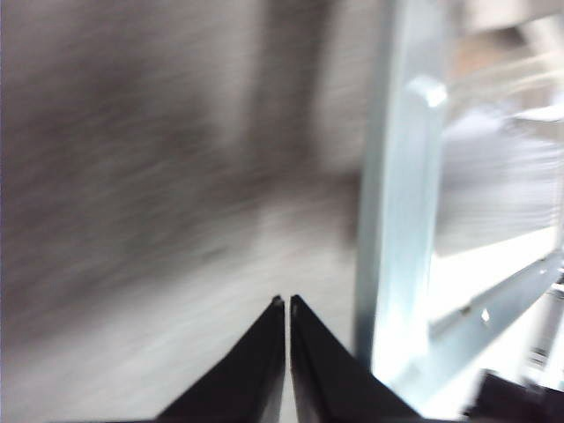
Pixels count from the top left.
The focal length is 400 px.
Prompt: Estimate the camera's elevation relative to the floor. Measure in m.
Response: 0.102

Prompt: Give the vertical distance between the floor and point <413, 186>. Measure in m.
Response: 0.024

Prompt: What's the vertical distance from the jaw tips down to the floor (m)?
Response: 0.029

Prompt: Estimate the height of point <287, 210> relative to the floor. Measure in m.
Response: 0.000

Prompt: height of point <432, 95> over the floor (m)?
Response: 0.016

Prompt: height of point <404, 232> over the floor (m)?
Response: 0.028

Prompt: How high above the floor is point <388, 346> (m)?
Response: 0.037

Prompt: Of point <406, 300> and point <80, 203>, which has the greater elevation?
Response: point <406, 300>

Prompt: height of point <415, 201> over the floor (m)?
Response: 0.025

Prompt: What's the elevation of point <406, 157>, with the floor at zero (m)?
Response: 0.021

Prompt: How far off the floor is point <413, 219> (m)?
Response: 0.027

